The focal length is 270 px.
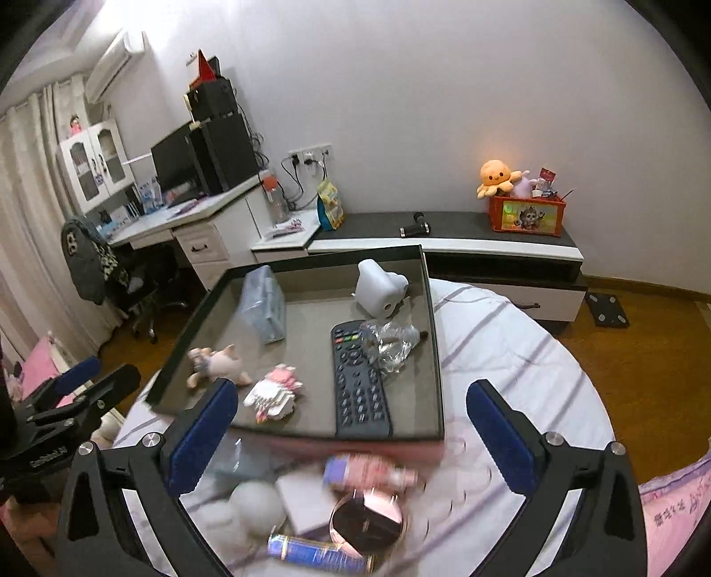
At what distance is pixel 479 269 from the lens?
3.210ft

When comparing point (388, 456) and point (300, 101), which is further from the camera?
point (300, 101)

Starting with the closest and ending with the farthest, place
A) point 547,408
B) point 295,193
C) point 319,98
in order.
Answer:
point 547,408 < point 319,98 < point 295,193

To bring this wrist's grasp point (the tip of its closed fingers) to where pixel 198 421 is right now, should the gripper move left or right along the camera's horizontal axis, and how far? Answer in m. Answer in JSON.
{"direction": "left", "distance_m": 0.051}

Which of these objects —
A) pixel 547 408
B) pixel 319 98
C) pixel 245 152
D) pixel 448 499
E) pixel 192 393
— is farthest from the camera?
pixel 245 152

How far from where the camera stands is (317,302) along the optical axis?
0.358 m

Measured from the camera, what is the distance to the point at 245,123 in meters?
1.163

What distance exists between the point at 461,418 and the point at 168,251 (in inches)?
83.80

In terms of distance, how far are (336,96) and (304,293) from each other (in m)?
1.120

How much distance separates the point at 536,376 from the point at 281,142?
4.772ft

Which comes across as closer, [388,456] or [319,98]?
[388,456]

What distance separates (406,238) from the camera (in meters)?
1.063

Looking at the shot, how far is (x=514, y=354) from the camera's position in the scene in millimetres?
232

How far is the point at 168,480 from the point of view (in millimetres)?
51

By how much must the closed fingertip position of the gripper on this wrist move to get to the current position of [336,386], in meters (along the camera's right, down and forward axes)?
(-0.014, 0.037, 0.109)

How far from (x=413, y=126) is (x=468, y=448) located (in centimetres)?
122.7

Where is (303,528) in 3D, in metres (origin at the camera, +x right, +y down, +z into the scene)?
(-0.033, 0.159, 0.144)

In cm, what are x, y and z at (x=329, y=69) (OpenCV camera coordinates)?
(-9.3, -106.4, 89.5)

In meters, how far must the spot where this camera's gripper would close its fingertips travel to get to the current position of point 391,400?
0.118

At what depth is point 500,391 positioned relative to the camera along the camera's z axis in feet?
0.685

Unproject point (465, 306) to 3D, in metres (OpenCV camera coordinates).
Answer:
(0.134, 0.002, 0.300)

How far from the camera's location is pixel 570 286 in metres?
0.831

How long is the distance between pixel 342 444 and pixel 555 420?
181 mm

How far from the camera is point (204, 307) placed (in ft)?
1.057

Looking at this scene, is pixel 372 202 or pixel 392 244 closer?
pixel 392 244

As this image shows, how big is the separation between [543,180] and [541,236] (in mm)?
269

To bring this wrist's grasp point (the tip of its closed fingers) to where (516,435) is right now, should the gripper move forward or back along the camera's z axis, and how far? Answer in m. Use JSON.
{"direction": "back", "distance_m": 0.063}
